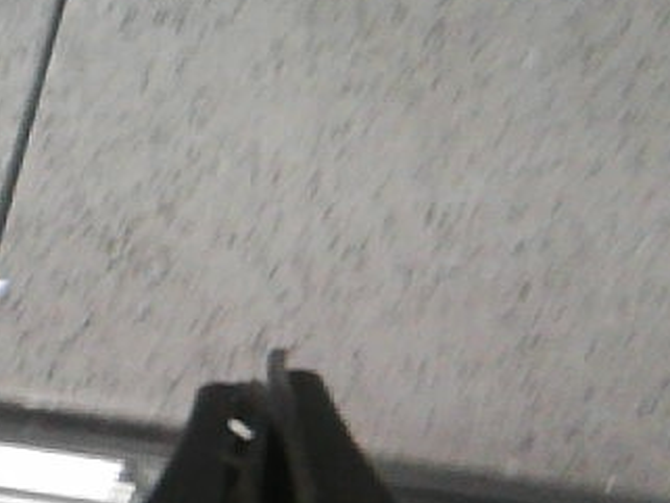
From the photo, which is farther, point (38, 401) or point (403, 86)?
point (403, 86)

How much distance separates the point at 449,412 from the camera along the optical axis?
0.252 metres

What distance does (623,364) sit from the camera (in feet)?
0.849

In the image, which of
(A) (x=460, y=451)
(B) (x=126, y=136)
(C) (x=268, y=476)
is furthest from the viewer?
(B) (x=126, y=136)

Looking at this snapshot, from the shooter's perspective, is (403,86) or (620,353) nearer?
(620,353)

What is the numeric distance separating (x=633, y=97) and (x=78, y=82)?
0.152 m

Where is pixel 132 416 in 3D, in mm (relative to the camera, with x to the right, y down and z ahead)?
(-49, 40, 251)

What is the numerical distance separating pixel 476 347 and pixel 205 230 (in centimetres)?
7.4

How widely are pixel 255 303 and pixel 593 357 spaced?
8.3cm

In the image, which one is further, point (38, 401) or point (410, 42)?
point (410, 42)

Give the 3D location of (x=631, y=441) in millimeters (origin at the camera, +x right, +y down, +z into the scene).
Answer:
(69, 44, 252)

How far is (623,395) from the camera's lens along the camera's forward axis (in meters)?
0.256

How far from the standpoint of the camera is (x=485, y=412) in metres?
0.253

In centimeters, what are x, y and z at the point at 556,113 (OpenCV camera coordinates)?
(5.9, -3.7, 28.3)

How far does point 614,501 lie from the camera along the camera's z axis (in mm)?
259

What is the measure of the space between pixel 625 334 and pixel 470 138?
0.063 meters

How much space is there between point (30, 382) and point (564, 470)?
129 mm

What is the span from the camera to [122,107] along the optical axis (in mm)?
278

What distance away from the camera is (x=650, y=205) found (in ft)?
0.899

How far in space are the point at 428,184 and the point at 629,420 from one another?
7.5cm

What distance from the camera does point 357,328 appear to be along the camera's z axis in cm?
25.9

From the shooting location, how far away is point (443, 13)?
29.3 cm

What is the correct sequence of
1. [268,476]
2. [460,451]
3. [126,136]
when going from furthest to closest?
[126,136] → [460,451] → [268,476]
